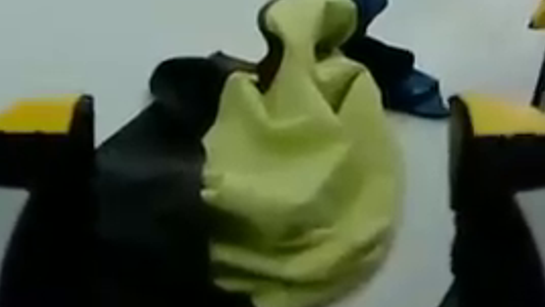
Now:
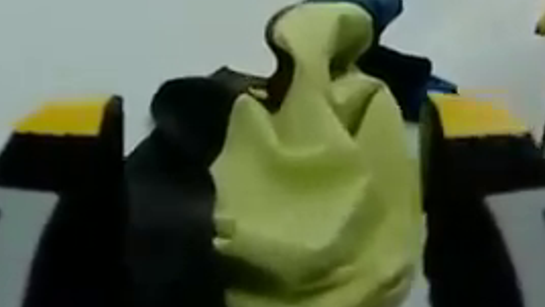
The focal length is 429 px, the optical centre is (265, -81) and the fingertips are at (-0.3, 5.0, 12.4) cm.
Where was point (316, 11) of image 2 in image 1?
out of view
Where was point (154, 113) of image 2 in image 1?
[152, 88]
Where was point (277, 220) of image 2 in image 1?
[262, 181]
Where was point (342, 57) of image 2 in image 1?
[327, 42]
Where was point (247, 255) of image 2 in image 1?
[232, 209]
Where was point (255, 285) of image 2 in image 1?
[238, 238]
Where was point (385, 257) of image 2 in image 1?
[361, 221]
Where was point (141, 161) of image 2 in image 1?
[137, 132]
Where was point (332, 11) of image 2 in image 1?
out of view
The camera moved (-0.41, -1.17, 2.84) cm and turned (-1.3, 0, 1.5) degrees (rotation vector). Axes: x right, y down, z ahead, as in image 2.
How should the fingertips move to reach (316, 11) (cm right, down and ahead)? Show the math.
In image 1: out of view, so can't triangulate
Depth by eye ≈ 28.1 cm
Right of the camera ≈ 3.4 cm
Down from the camera ≈ 6.2 cm
From the fingertips = (right, down, depth) - fingertips = (3.4, 6.2, 28.1) - (-0.3, 5.0, 12.4) = (3.7, 1.2, 15.7) cm
Between the fingers? no
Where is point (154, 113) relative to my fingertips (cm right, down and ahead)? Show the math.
In image 1: (152, 88)
Lens distortion: too large to triangulate
Depth by eye ≈ 25.5 cm
Right of the camera ≈ -7.3 cm
Down from the camera ≈ 12.8 cm
From the fingertips = (right, down, depth) - fingertips = (-7.3, 12.8, 25.5) - (-0.3, 5.0, 12.4) = (-7.0, 7.8, 13.1) cm
Between the fingers? no
